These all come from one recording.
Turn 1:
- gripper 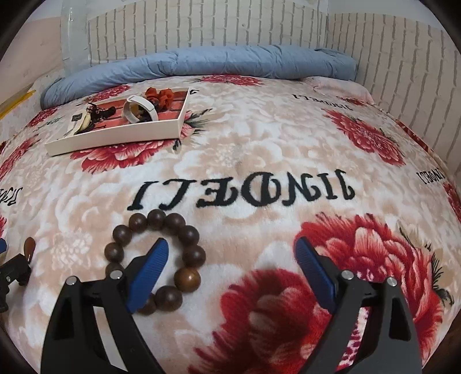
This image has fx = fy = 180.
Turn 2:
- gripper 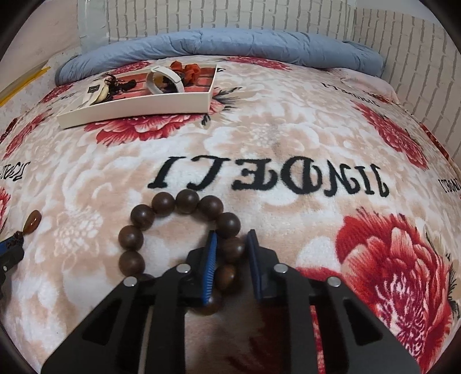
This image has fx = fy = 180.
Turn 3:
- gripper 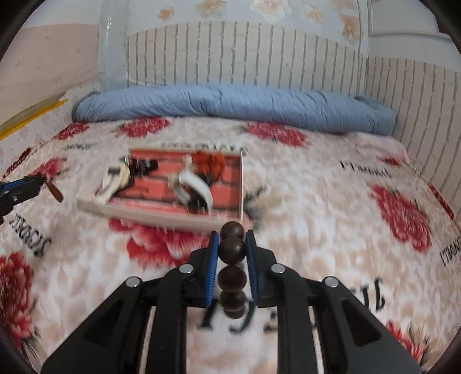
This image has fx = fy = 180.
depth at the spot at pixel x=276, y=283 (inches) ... 2.7
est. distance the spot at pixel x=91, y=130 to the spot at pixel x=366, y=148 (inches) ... 54.6
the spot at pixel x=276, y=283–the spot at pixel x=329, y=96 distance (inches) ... 39.2
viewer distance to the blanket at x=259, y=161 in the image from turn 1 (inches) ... 9.2
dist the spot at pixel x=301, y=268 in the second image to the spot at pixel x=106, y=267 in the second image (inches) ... 5.3
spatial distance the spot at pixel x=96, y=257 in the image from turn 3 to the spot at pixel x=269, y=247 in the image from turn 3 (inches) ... 10.9
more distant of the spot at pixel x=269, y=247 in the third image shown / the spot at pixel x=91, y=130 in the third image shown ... spot at pixel x=91, y=130 in the third image shown
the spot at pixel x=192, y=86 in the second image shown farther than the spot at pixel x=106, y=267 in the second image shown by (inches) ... 9.2
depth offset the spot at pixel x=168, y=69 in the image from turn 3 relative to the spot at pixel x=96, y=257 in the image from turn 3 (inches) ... 31.1
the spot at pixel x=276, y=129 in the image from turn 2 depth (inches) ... 8.8
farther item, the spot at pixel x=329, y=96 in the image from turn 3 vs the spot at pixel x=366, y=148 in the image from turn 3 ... spot at pixel x=329, y=96 in the image from turn 3
